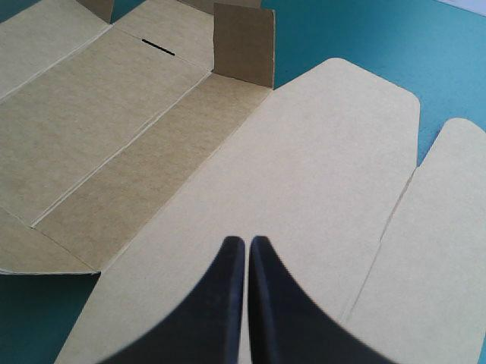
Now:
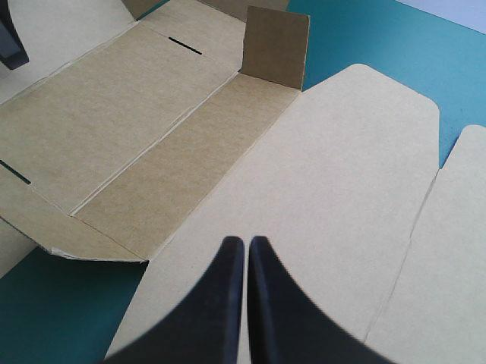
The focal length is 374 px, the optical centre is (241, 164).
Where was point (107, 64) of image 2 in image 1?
[78, 71]
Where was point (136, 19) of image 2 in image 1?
[109, 22]
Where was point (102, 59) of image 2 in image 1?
[73, 66]
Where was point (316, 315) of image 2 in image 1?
on the gripper
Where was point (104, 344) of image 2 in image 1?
out of view
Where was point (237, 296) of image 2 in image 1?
on the gripper
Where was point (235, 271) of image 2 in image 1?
on the gripper
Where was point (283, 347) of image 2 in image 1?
on the gripper
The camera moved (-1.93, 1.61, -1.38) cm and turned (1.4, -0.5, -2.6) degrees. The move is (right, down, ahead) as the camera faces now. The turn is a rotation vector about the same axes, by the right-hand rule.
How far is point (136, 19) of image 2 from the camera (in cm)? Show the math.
In image 1: (109, 22)
Lens distortion: small
Without the rotation = (109, 22) rotated by (-1.4, 0.5, 2.6) degrees = (120, 27)
Parallax in x = 120 − 136 = -16 px
Pixels from centre = 120 − 241 = -121 px
Depth = (focal length × move right − pixels from centre × move ahead) ÷ parallax = (374 × (-1.93) − (-121) × (-1.38)) ÷ (-16) = (-721.82 − 166.98) ÷ (-16) = -888.8 ÷ (-16) = 55.5 cm
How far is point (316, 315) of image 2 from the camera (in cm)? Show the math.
In image 1: it moves with the camera, so can't triangulate
Depth by eye ≈ 7.7 cm
